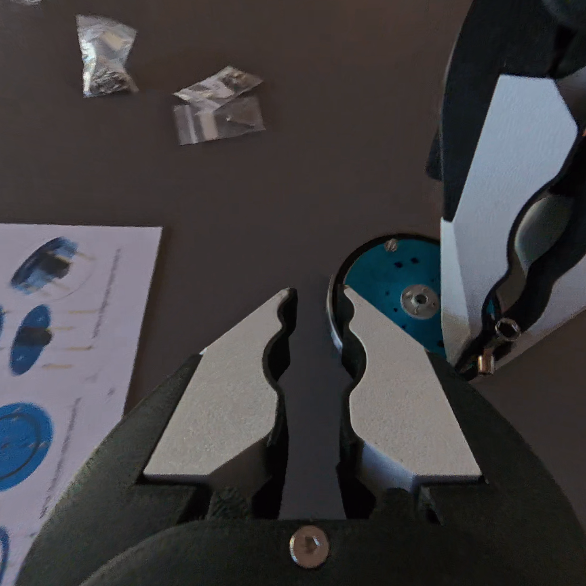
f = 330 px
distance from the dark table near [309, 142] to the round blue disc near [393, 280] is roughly 0.15 m
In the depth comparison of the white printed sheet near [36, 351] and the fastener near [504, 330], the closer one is the fastener.
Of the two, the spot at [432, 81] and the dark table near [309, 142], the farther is the spot at [432, 81].
